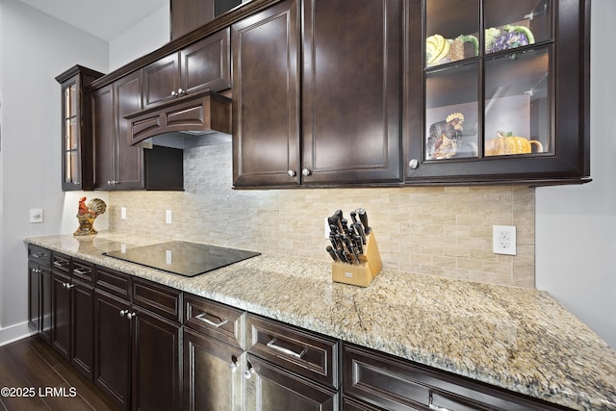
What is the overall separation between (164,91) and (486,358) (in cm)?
222

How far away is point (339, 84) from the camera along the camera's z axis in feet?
3.94

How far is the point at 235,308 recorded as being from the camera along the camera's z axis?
43.5 inches

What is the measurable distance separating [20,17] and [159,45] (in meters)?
1.27

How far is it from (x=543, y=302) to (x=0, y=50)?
427cm

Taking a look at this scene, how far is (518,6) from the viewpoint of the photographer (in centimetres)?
90

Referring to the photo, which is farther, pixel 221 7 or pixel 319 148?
pixel 221 7

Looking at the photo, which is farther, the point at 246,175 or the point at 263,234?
the point at 263,234

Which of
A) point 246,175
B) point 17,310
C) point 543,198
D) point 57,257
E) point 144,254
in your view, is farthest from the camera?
point 17,310

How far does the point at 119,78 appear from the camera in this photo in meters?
2.18

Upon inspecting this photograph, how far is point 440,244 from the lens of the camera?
131 centimetres

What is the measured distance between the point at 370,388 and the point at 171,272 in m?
1.07

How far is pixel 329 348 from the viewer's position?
2.90 feet

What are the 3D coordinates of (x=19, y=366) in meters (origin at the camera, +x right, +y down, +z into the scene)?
(-2.29, 1.28, 2.11)

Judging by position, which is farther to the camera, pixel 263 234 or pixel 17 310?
pixel 17 310

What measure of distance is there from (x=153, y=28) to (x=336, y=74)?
2.42 metres

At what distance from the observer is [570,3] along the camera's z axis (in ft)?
2.69

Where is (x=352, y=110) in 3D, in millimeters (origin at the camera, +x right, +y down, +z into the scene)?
(198, -421, 1169)

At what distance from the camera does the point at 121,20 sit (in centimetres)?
268

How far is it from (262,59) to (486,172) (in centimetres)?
120

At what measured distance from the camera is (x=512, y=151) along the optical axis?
2.96ft

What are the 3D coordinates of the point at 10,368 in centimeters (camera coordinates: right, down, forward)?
(-235, 128, 209)

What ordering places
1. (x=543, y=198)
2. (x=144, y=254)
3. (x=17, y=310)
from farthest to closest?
1. (x=17, y=310)
2. (x=144, y=254)
3. (x=543, y=198)
